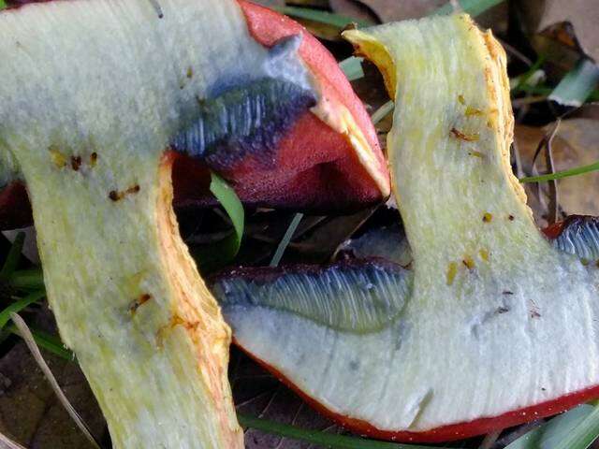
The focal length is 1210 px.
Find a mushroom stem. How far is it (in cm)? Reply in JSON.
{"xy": [136, 311], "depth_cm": 15.9}
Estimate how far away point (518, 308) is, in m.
0.17
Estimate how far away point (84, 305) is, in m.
0.16
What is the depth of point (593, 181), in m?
0.22
